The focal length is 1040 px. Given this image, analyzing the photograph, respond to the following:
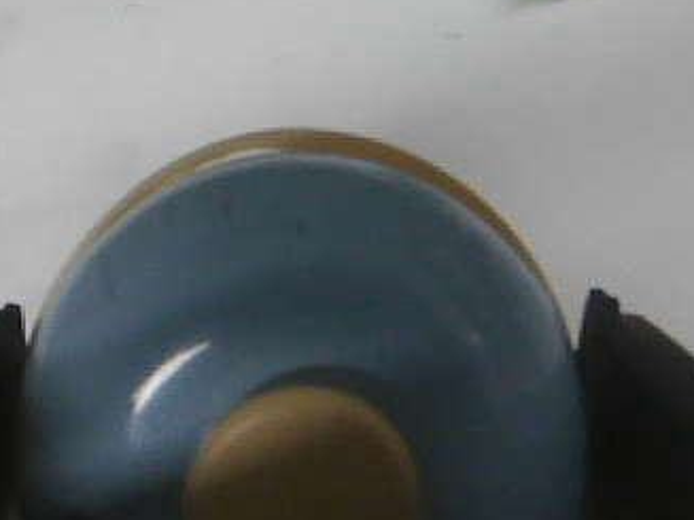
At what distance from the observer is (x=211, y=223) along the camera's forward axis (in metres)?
0.09

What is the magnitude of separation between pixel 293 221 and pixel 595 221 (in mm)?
163

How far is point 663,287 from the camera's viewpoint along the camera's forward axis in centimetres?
24.4

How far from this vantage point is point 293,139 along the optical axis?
109mm

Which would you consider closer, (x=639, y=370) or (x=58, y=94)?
(x=639, y=370)

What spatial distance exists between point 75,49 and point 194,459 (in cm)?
17.2

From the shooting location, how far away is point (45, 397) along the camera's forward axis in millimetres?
96

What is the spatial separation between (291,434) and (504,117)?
17.0 centimetres

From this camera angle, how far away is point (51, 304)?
0.10 metres

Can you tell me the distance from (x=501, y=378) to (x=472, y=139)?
15.4cm

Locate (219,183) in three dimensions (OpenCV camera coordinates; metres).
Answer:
(-0.012, -0.007, 0.096)

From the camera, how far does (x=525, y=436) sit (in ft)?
0.32

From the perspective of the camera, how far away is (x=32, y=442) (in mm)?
97

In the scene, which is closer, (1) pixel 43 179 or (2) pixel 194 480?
(2) pixel 194 480

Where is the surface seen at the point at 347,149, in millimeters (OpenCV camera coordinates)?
(0, -11, 103)

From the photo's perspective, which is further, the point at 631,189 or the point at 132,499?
the point at 631,189

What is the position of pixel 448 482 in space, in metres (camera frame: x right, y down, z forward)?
(0.009, 0.019, 0.094)

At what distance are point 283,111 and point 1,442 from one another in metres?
0.15

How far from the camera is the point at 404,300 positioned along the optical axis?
0.09 m

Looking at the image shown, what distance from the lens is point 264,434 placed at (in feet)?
0.28
